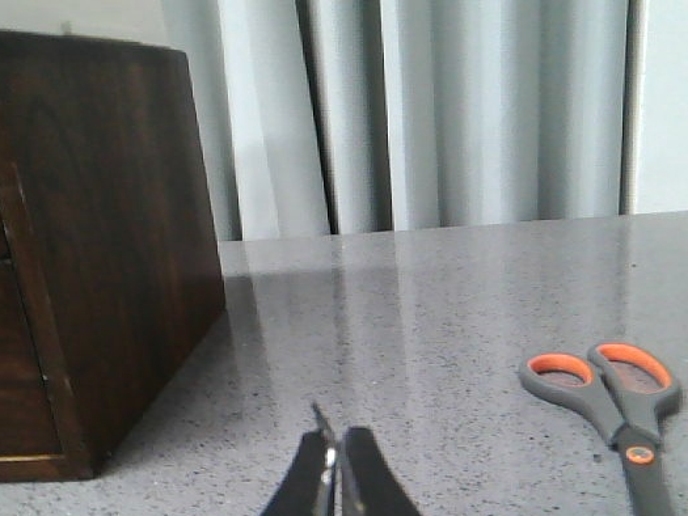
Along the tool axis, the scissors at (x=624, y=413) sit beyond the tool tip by 18 cm.
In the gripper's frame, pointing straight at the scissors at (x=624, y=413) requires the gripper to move down.
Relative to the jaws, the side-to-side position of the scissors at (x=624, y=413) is 14 cm right.
